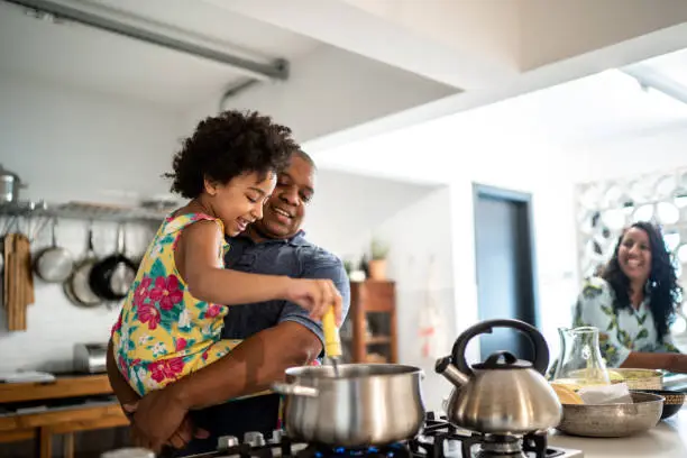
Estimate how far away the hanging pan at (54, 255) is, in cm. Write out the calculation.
Endpoints: (57, 222), (34, 271)
True size ≈ 31.8 cm
Size in pixels = √((57 - 34)² + (271 - 222)²) = 54 px
Focal length ≈ 610 px
Depth = focal length × true size / size in pixels = 610 × 31.8 / 54 = 359.2 cm
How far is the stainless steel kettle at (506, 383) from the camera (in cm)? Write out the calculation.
Endpoints: (435, 366), (547, 366)
True size ≈ 18.2 cm
Size in pixels = 547 - 435 = 112 px
Depth = focal length × true size / size in pixels = 610 × 18.2 / 112 = 99.1 cm
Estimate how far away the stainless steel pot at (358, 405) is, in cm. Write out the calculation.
Endpoints: (282, 408), (423, 402)
True size ≈ 19.7 cm
Size in pixels = √((423 - 282)² + (408 - 402)²) = 141 px
Depth = focal length × true size / size in pixels = 610 × 19.7 / 141 = 85.2 cm
